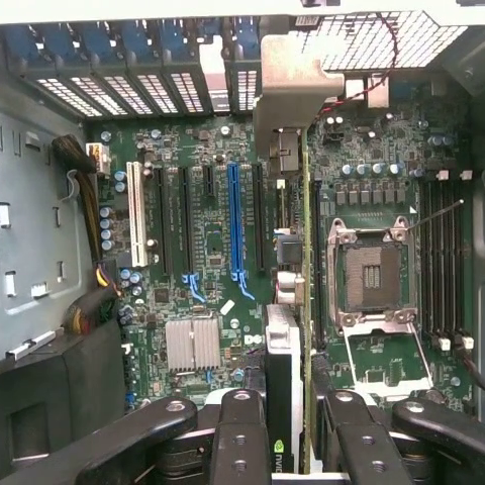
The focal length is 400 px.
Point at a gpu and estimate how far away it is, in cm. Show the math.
Pixel: (283, 388)
Edges: (265, 389), (302, 387)
Apparent size = √((302 − 265)² + (389 − 387)²) = 37 px
Physical size ≈ 1.2 cm
Distance from the camera = focal length × physical size ÷ apparent size = 400 × 1.2 ÷ 37 = 13.0 cm
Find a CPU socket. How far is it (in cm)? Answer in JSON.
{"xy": [372, 273], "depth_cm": 34.7}
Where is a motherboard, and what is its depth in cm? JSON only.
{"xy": [211, 241], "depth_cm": 34.2}
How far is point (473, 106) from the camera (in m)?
0.336
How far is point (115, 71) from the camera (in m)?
0.233
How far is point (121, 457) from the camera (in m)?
0.084
